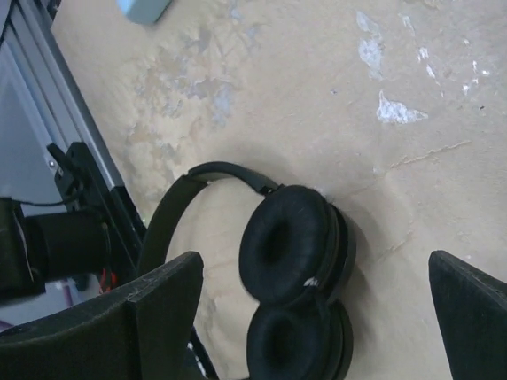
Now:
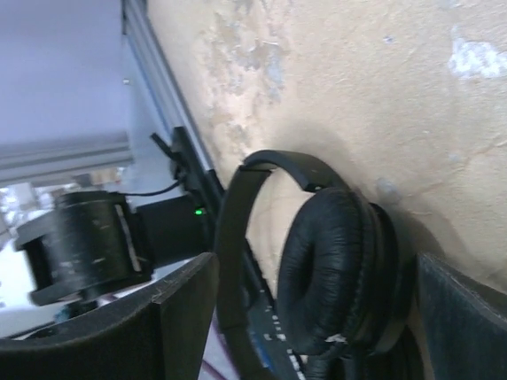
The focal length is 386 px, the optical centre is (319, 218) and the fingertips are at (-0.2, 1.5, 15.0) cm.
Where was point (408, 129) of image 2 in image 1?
[343, 152]
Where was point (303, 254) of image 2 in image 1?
[267, 236]
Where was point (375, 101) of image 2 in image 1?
[318, 131]
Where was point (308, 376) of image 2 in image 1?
[255, 342]
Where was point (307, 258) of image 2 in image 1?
[270, 239]
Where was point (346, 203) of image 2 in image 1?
[312, 194]
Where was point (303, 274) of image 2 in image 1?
[268, 249]
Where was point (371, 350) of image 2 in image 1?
[327, 298]
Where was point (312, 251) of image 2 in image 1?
[280, 231]
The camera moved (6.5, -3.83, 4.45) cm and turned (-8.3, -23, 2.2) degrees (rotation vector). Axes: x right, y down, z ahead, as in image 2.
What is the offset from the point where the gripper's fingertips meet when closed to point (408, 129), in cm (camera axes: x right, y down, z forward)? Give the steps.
Match in image 1: (343, 152)
Lens distortion: small
Corrected for the turn = (343, 152) rotated by (8.3, 23, -2.2) degrees = (512, 76)
Parallax in x = 512 - 408 = 104 px
Pixels from centre = 512 - 319 = 193 px
Depth = (focal length · move right - pixels from centre · move ahead) / parallax = (386 · 6.5 - 193 · 4.45) / 104 = (2509 - 858.85) / 104 = 1650.15 / 104 = 15.9 cm
Right of the camera = (x - centre x) · depth / focal length = (408 - 319) · 15.9 / 386 = 3.7 cm
Down from the camera = (y - centre y) · depth / focal length = (129 - 218) · 15.9 / 386 = -3.7 cm
From the fingertips = (right, down, depth) - fingertips = (3.7, -3.7, 15.9) - (-0.2, 1.5, 15.0) = (3.9, -5.2, 0.9) cm
If I closed now, would that point be between the fingertips? no
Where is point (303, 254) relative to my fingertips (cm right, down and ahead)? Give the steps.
Match in image 1: (267, 236)
Lens distortion: small
Corrected for the turn = (267, 236) rotated by (8.3, 23, -2.2) degrees = (425, 178)
Parallax in x = 425 - 303 = 122 px
Pixels from centre = 425 - 319 = 106 px
Depth = (focal length · move right - pixels from centre · move ahead) / parallax = (386 · 6.5 - 106 · 4.45) / 122 = (2509 - 471.7) / 122 = 2037.3 / 122 = 16.7 cm
Right of the camera = (x - centre x) · depth / focal length = (303 - 319) · 16.7 / 386 = -0.7 cm
Down from the camera = (y - centre y) · depth / focal length = (254 - 218) · 16.7 / 386 = 1.6 cm
From the fingertips = (right, down, depth) - fingertips = (-0.7, 1.6, 16.7) - (-0.2, 1.5, 15.0) = (-0.5, 0.1, 1.7) cm
If I closed now, would that point be between the fingertips? maybe
